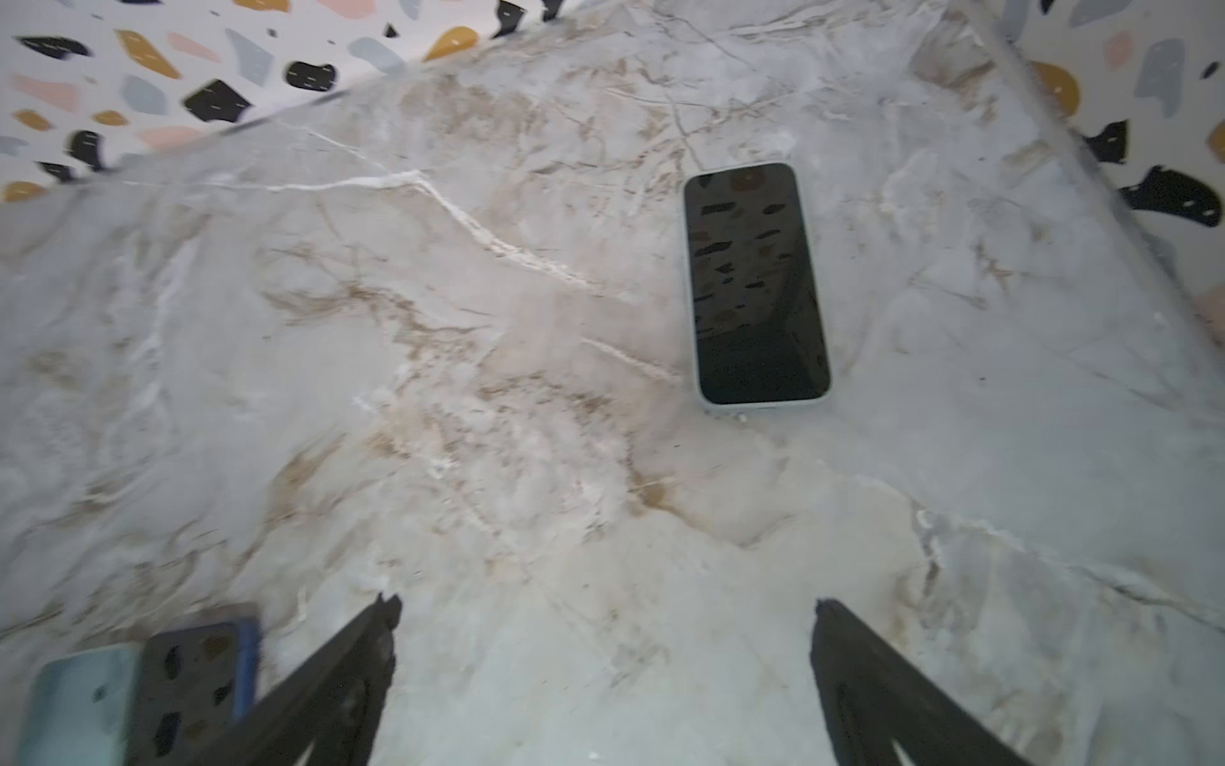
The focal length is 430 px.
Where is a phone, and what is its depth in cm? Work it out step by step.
Position in the image: (759, 336)
Edge pixels: (737, 167), (766, 406)
Size in pixels = √((766 − 737)² + (406 − 167)²) = 241 px
Real size ≈ 14.7 cm
Distance = focal length × real size ÷ size in pixels = 430 × 14.7 ÷ 241 = 26.2 cm
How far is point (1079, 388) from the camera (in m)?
0.215
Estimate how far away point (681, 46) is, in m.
0.333
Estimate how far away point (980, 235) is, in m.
0.247
